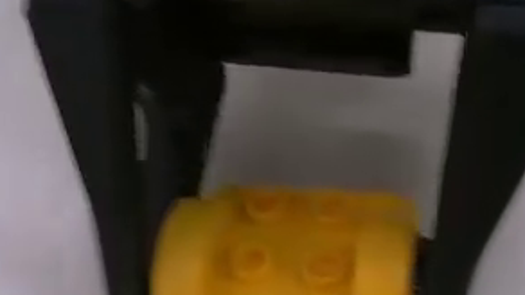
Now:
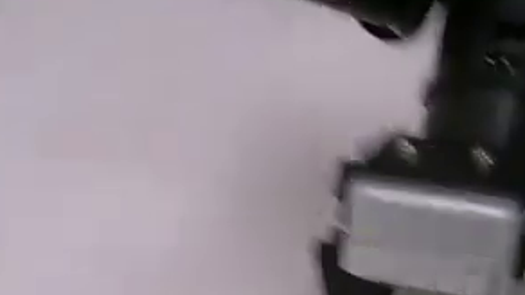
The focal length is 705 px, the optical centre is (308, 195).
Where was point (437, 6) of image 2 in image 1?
moved
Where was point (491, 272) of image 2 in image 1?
moved
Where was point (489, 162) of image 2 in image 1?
moved
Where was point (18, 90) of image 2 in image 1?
out of view
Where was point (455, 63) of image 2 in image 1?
moved
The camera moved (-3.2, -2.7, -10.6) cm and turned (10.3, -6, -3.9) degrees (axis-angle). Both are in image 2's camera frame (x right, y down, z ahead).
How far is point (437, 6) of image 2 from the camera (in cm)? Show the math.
Same point in image 1: it moved, so can't triangulate
Depth by eye ≈ 21.8 cm
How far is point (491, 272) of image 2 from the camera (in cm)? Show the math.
Same point in image 1: it moved, so can't triangulate
Depth by eye ≈ 17.7 cm
